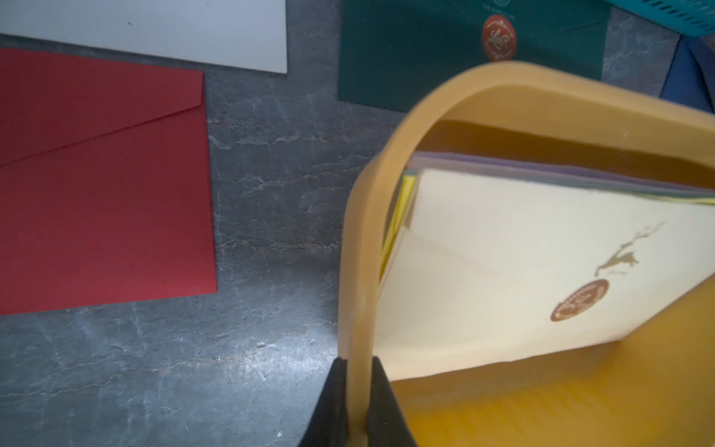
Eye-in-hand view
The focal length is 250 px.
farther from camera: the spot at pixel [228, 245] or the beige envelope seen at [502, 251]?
the spot at pixel [228, 245]

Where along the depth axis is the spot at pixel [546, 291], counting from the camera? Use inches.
around 5.2 inches

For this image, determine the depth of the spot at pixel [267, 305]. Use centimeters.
around 14.8 centimeters

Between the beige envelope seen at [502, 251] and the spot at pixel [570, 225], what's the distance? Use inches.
around 1.1 inches

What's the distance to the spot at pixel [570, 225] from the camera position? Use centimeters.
around 10.2 centimeters

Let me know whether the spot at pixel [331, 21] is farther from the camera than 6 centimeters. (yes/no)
yes

